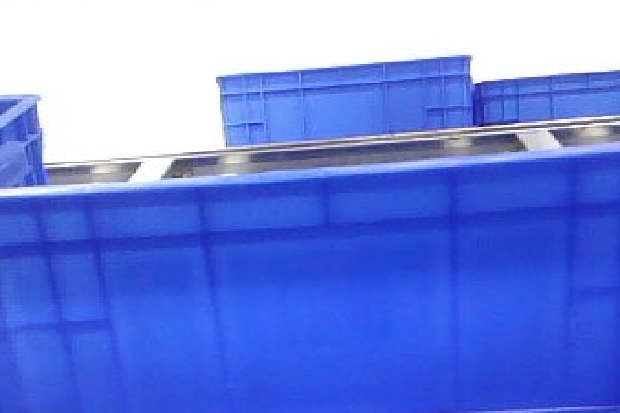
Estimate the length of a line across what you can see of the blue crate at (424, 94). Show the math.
Actual size ≈ 42.5 cm
Opposite edges: (223, 111), (471, 90)
Size in the image = √((471 − 223)² + (111 − 90)²) = 249 px
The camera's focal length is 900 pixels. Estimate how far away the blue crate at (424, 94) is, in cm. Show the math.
Depth = focal length × actual size ÷ size in the image = 900 × 42.5 ÷ 249 = 153.6 cm
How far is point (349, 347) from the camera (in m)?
0.536
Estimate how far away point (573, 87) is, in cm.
186.0
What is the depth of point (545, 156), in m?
0.490
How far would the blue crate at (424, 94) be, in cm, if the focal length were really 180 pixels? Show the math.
Depth = focal length × actual size ÷ size in the image = 180 × 42.5 ÷ 249 = 30.7 cm
